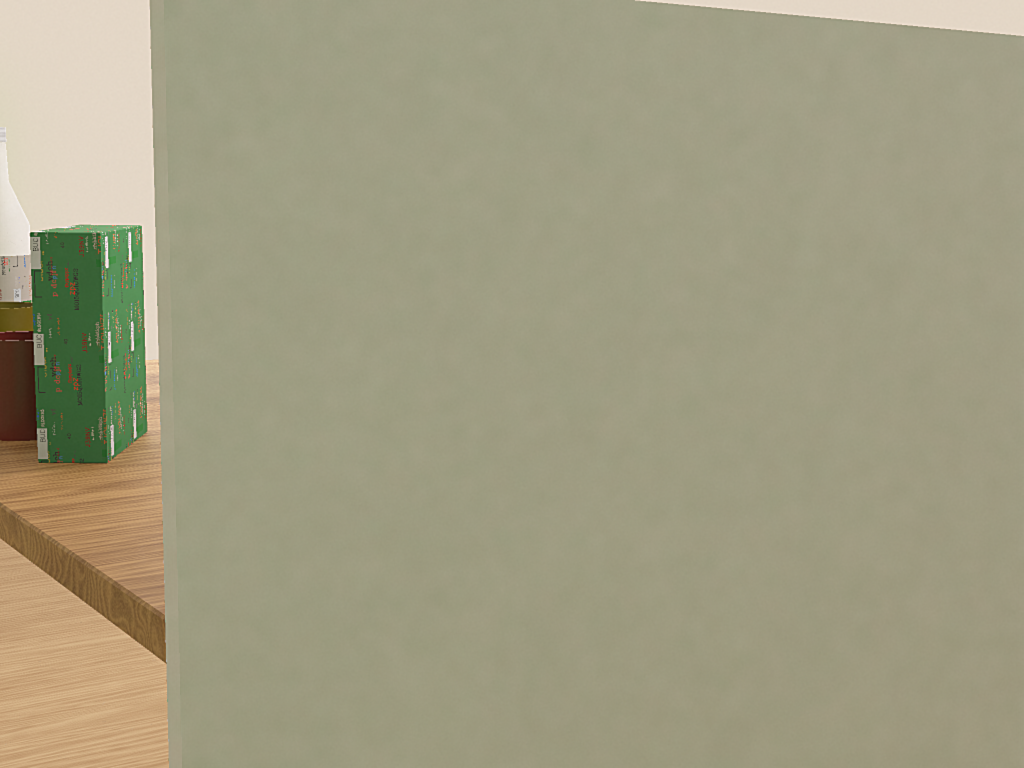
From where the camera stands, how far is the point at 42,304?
4.170 feet

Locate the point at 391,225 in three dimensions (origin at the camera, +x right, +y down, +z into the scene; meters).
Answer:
(-0.071, -0.093, 0.860)

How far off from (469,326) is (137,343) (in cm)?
59.9

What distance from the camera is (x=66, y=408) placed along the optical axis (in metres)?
1.285

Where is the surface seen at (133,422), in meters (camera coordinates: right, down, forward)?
(-0.357, 0.036, 1.386)

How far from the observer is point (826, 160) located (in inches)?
41.59

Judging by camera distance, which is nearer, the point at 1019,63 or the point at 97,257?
the point at 1019,63

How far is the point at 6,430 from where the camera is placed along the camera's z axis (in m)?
1.389

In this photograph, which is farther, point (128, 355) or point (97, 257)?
point (128, 355)

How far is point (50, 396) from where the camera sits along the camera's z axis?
4.210ft

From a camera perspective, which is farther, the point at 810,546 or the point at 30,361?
the point at 30,361

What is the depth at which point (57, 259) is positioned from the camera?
1266mm

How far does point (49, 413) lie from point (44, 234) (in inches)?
6.15

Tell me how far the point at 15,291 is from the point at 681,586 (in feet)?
3.429

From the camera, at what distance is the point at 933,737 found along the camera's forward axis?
47.78 inches

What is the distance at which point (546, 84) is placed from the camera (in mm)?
910

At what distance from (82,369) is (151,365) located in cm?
63.7
